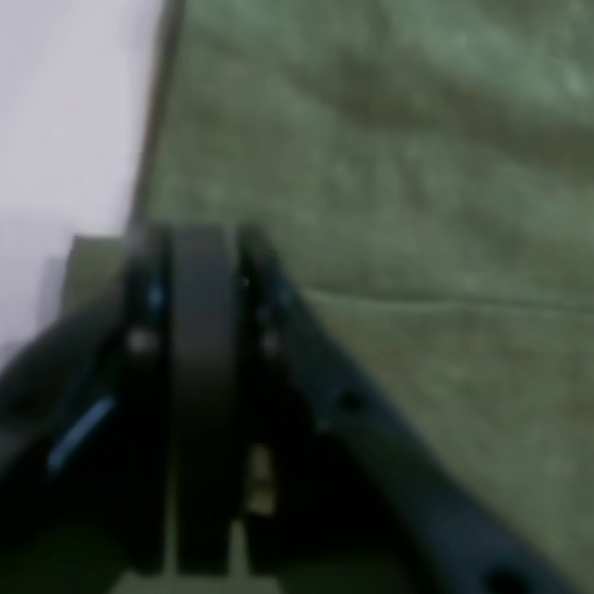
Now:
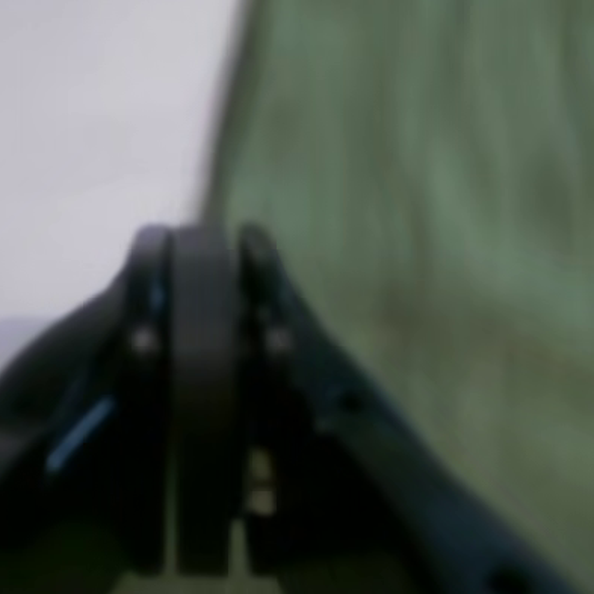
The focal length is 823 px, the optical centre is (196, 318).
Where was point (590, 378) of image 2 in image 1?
[556, 132]
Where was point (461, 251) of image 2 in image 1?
[422, 16]
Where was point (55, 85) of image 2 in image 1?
out of view
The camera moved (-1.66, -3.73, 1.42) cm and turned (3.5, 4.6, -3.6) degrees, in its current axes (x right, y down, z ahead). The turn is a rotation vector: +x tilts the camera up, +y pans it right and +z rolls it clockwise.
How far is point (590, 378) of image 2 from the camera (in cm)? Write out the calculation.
Match in image 1: (556, 132)
Lens distortion: small
With the camera's turn undone = (556, 132) rotated by (-3.5, -4.6, 3.6) degrees = (485, 209)
Shift in y = 209 − 378 = -169 px
Pixels from centre = 209 − 318 = -109 px
Depth = (focal length × move down − pixels from centre × move ahead) ÷ shift = (823 × (-3.73) − (-109) × 1.42) ÷ (-169) = (-3069.79 − (-154.78)) ÷ (-169) = -2915.01 ÷ (-169) = 17.2 cm
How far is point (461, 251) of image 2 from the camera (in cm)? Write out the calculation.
Match in image 1: (422, 16)
Lens distortion: small
With the camera's turn undone = (422, 16) rotated by (-3.5, -4.6, 3.6) degrees = (365, 89)
Shift in y = 89 − 251 = -162 px
Pixels from centre = 89 − 318 = -229 px
Depth = (focal length × move down − pixels from centre × move ahead) ÷ shift = (823 × (-3.73) − (-229) × 1.42) ÷ (-162) = (-3069.79 − (-325.18)) ÷ (-162) = -2744.61 ÷ (-162) = 16.9 cm
